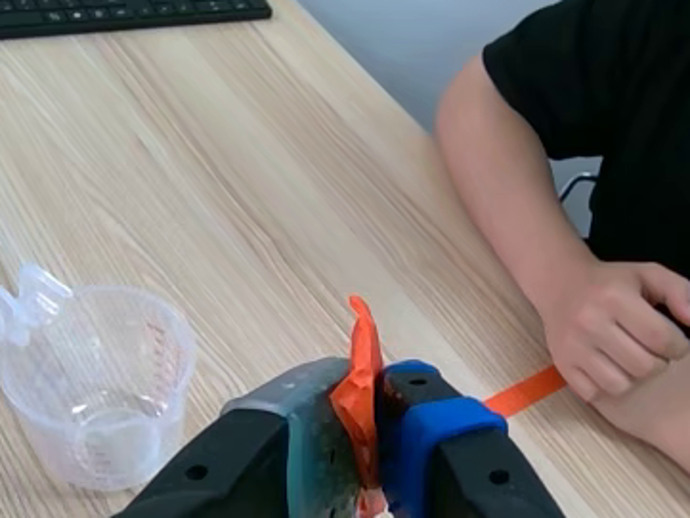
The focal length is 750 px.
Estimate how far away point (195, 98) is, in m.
0.656
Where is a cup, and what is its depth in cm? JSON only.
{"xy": [94, 362], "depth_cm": 43.1}
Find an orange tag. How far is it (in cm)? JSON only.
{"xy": [352, 400], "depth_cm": 11.7}
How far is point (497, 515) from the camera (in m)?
0.082
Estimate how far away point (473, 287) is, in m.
0.607
